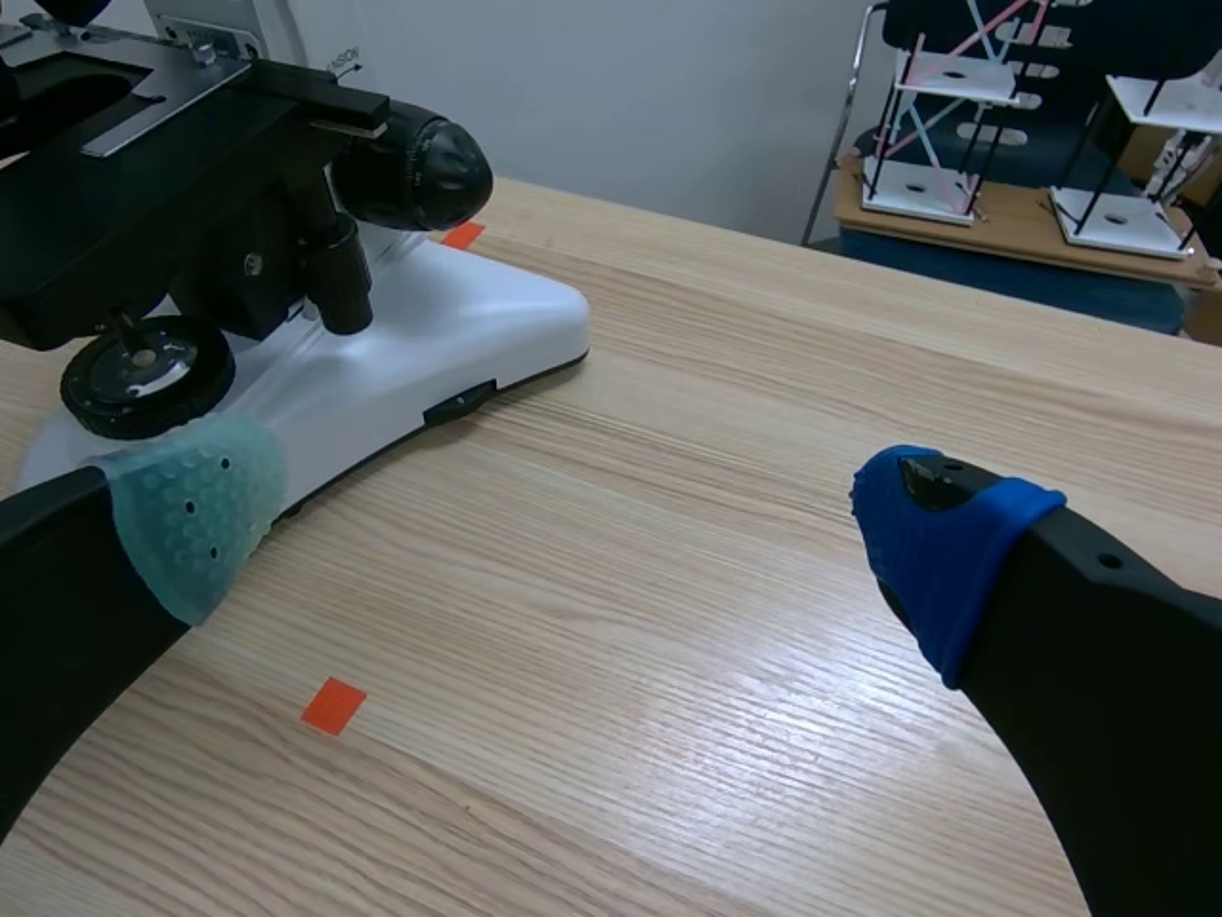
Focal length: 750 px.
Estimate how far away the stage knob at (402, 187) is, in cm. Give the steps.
True span ≈ 5.9 cm
Endpoints: (369, 221), (462, 128)
Span in pixels = √((462 - 369)² + (221 - 128)²) = 132 px
Depth = focal length · true span / span in pixels = 750 · 5.9 / 132 = 33.5 cm
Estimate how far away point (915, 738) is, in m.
0.304
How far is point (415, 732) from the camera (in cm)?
30.0
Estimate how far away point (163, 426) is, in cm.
29.8
